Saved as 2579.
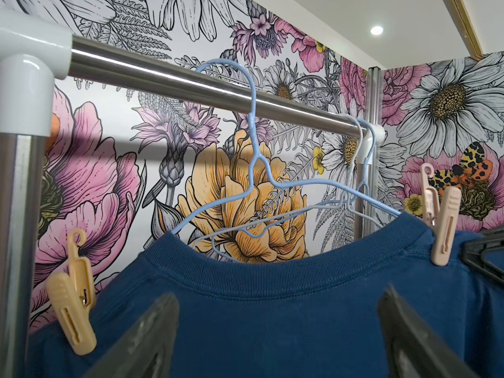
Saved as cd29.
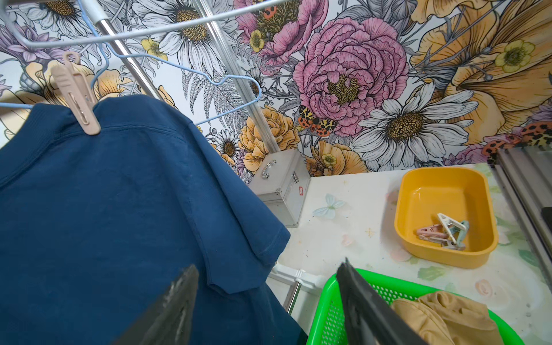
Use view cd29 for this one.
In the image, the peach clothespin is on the left.
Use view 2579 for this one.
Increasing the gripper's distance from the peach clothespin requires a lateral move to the left.
